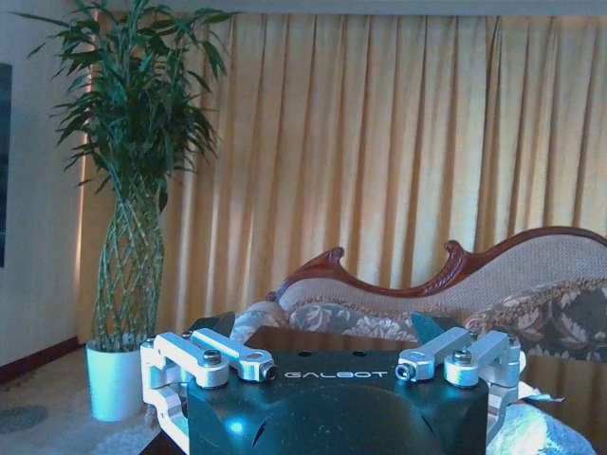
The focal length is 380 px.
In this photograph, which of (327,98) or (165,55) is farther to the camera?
(327,98)

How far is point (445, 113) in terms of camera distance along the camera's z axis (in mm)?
2313

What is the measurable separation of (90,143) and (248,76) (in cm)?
114.9

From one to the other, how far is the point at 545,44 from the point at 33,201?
324.0cm

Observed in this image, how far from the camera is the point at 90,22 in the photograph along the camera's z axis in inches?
69.04

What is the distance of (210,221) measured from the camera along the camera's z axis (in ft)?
8.221

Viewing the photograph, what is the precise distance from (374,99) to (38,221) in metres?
2.203

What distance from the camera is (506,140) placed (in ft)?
7.533

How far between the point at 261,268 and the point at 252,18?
1658mm

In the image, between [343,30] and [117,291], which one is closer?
[117,291]

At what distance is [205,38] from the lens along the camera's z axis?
248.0 cm

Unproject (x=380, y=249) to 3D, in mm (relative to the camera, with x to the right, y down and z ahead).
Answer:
(479, 112, 2366)

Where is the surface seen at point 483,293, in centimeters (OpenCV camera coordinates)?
(82.8, 28.5, 173.0)

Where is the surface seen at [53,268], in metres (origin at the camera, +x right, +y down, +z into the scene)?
(-1.617, 0.236, 2.384)

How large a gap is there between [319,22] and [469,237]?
166.7cm

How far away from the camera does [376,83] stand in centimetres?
236.9

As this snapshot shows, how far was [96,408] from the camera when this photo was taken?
1.770 meters

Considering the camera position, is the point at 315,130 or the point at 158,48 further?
the point at 315,130

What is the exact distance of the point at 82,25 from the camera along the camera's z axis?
5.884 ft

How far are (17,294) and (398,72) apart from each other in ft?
8.660

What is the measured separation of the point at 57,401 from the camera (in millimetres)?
1904
